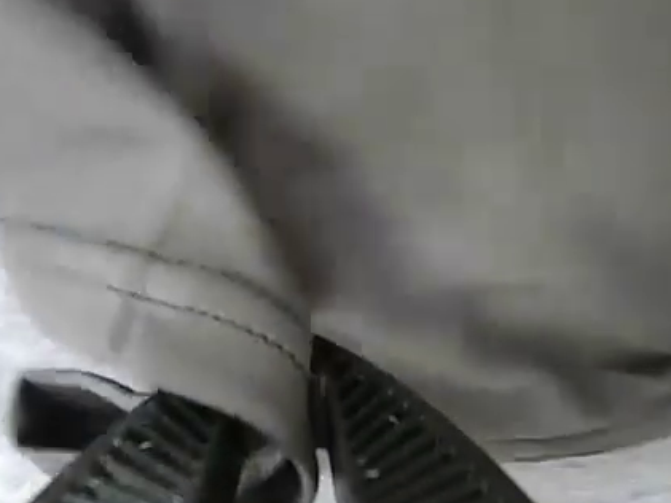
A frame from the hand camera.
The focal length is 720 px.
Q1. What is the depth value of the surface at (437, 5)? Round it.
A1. 0.14 metres

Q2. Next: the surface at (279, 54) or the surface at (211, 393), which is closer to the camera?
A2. The surface at (211, 393)

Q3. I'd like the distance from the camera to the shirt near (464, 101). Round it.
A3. 0.16 metres

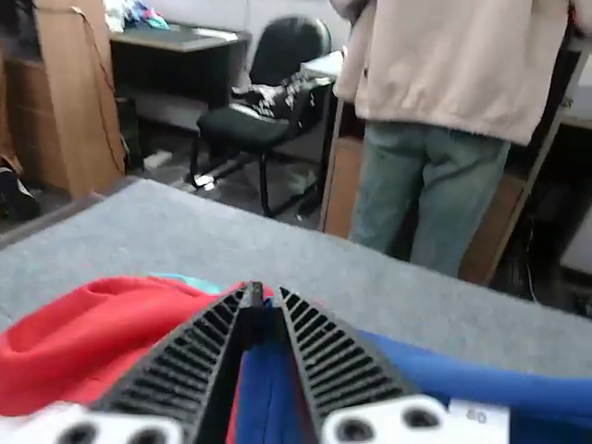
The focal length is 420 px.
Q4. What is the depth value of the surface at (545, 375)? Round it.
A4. 0.40 metres

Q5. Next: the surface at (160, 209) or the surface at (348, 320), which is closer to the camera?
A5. The surface at (348, 320)

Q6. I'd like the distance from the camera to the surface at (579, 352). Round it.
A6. 0.42 metres

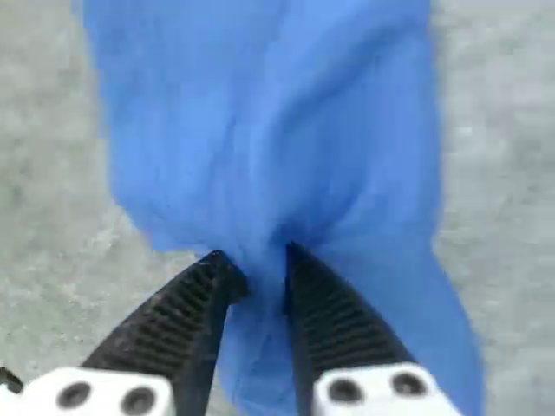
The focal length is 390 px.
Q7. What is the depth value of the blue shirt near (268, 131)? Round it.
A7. 0.11 metres

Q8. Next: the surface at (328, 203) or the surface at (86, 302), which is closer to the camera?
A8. The surface at (328, 203)

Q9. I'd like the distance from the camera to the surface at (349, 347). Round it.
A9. 0.09 metres

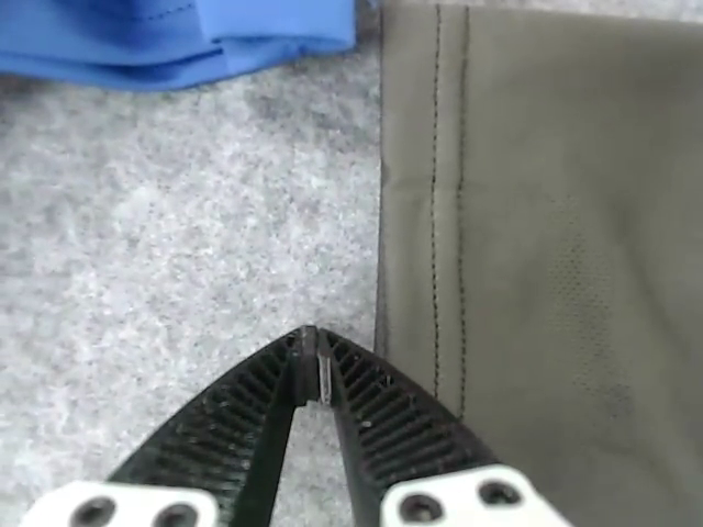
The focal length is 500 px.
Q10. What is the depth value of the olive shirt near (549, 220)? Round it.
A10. 0.12 metres

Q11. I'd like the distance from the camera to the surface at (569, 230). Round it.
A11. 0.12 metres

